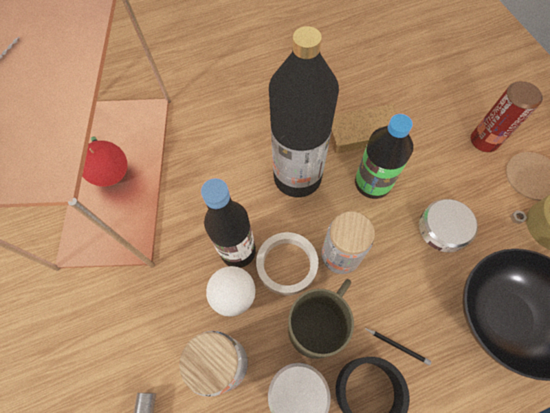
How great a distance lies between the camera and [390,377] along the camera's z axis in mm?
543

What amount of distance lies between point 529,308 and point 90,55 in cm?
71.6

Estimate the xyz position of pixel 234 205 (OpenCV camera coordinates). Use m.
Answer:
(-0.051, -0.001, 0.469)

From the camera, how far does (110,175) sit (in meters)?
0.629

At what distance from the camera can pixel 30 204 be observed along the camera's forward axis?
393 mm

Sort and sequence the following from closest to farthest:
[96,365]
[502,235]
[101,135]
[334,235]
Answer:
[334,235] < [96,365] < [502,235] < [101,135]

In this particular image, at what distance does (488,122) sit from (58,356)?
2.580 feet

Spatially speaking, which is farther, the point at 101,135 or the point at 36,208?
the point at 101,135

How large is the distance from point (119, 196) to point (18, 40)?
0.899 ft

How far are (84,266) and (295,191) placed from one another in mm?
372

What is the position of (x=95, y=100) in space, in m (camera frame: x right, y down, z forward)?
(-0.212, -0.125, 0.448)

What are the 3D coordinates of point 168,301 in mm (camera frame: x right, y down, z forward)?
(-169, 150, 601)

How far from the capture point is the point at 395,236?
63.5cm

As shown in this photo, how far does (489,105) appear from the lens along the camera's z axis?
0.736 meters

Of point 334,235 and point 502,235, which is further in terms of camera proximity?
point 502,235

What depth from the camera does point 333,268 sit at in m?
0.591

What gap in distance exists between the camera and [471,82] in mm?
759

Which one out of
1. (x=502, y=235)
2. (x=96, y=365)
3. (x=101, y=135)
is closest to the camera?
(x=96, y=365)

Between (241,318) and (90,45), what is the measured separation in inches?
16.99

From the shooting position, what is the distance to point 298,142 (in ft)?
1.663

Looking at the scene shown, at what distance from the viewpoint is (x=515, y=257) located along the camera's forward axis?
575 mm

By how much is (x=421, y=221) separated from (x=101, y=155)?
1.763ft
